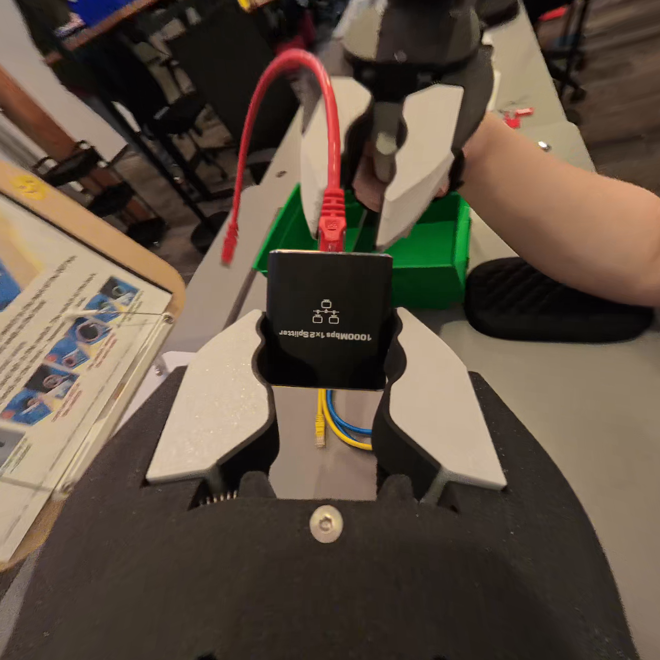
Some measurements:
**Who is nearer to the camera, the spot at (95, 385) or the spot at (142, 142)?
[a] the spot at (95, 385)
[b] the spot at (142, 142)**
a

**Are the camera and the spot at (34, 379) separated by more than 50 centimeters?
[a] Yes
[b] No**
b

**How far is the spot at (274, 27) from where the picture was taken?
[a] 752.2 centimeters
[b] 347.8 centimeters**
b

**depth from camera for the spot at (643, 229)
[a] 45.1 centimeters
[b] 7.9 centimeters
[c] 14.1 centimeters
[d] 25.2 centimeters**
d

**What's the camera's distance to the spot at (289, 153)?
[a] 54.0 centimeters
[b] 149.5 centimeters
[c] 32.4 centimeters
[d] 89.8 centimeters**
d

